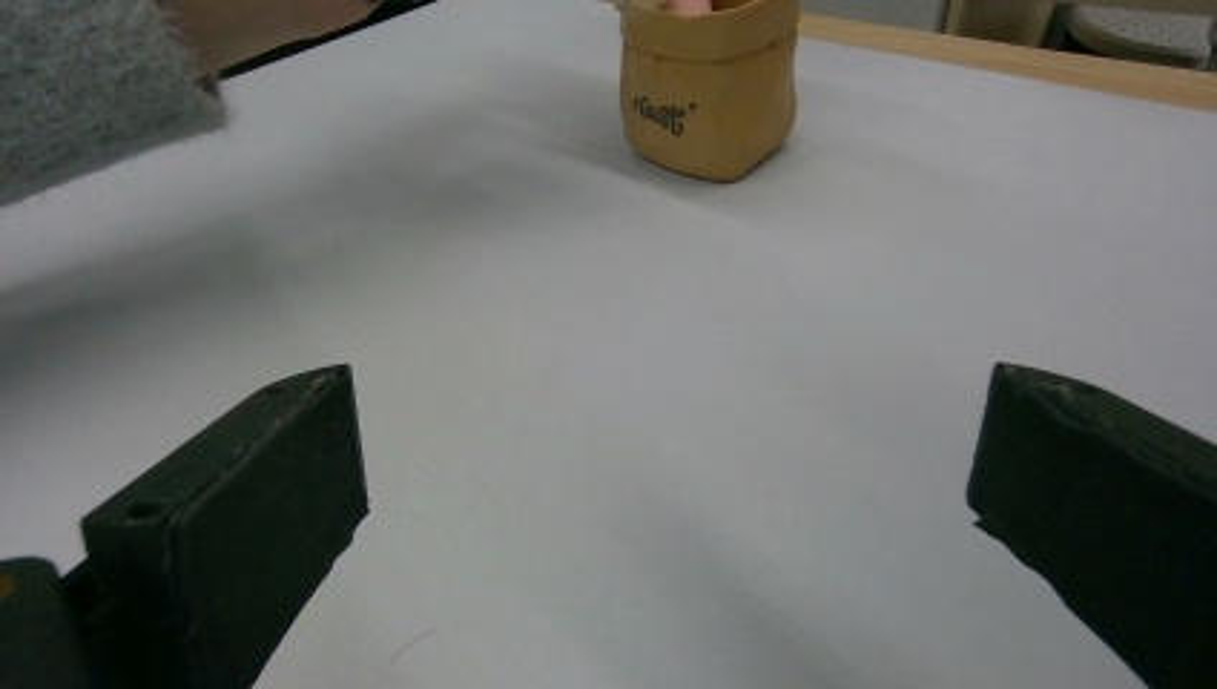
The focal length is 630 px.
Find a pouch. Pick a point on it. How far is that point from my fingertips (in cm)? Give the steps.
Where the fingertips would meet: pixel (656, 380), depth ≈ 11.2 cm
Pouch: pixel (713, 87), depth ≈ 26.2 cm
Ahead = object depth − fingertip depth = 26.2 − 11.2 = 15.0 cm
Right of the fingertips ≈ 3.6 cm
Down from the fingertips ≈ -11.4 cm
Total distance = √(ahead² + right² + down²) = √(15.0² + 3.6² + (-11.4)²) = 19.2 cm
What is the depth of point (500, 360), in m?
0.226
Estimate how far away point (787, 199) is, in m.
0.276
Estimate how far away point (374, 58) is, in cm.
50.6
